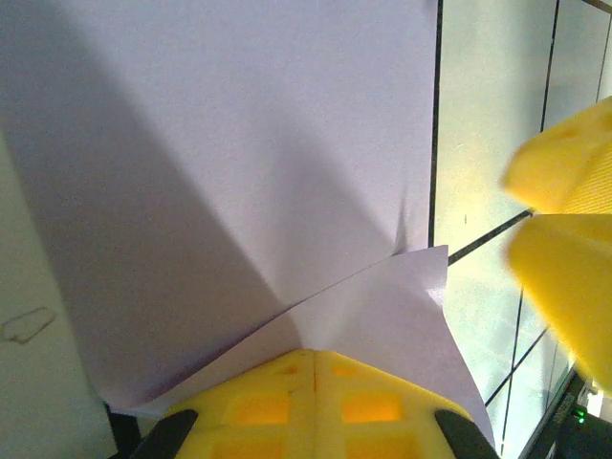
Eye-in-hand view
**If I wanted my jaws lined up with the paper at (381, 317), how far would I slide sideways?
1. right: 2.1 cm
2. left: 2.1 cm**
1. right: 2.1 cm

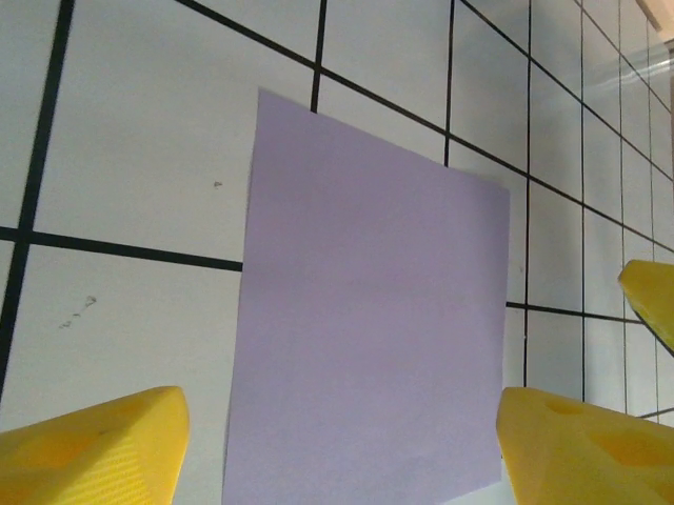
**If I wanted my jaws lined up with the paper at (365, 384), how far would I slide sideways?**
Right: 1.3 cm

